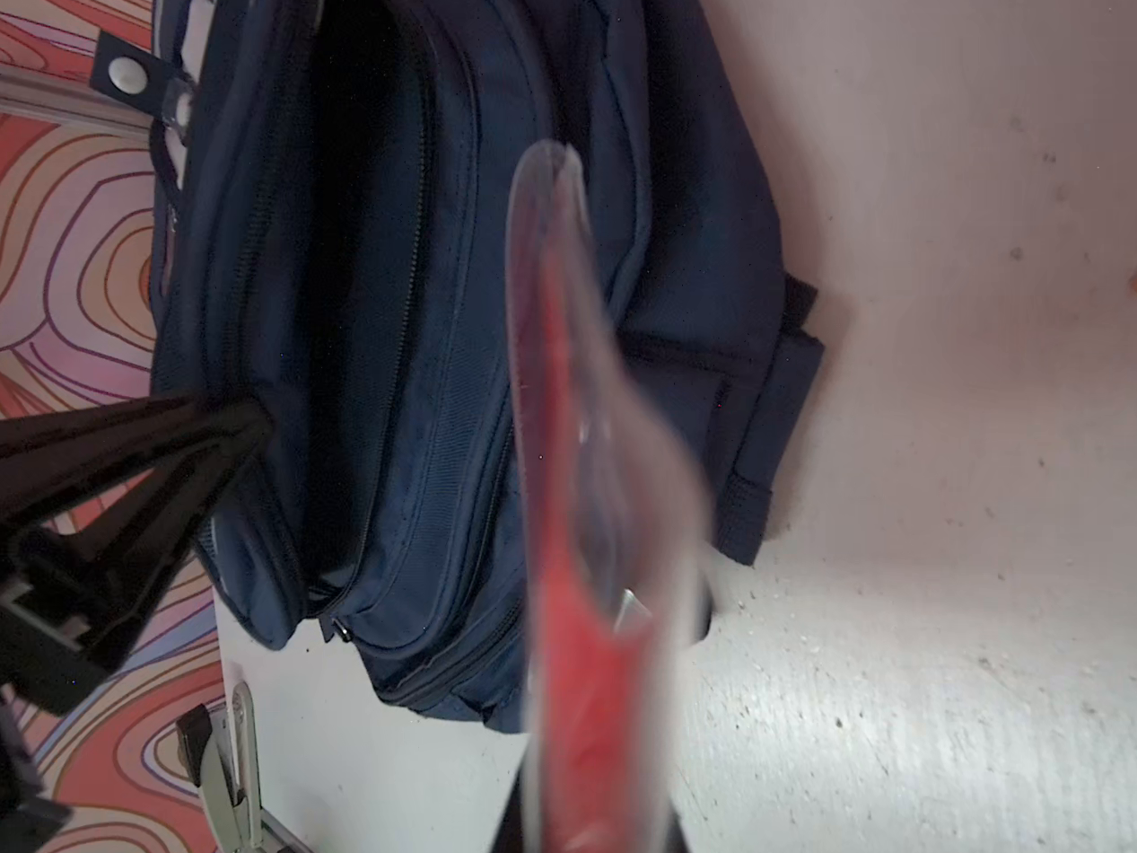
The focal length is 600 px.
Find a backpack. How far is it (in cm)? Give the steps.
Pixel: (400, 19)
Opposite edges: (158, 335), (775, 210)
Size in pixels = √((775 - 158)² + (335 - 210)²) = 630 px
Real size ≈ 19.5 cm
Depth = focal length · real size / size in pixels = 600 · 19.5 / 630 = 18.6 cm
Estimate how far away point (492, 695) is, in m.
0.229
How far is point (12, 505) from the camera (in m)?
0.148
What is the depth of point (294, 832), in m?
0.540
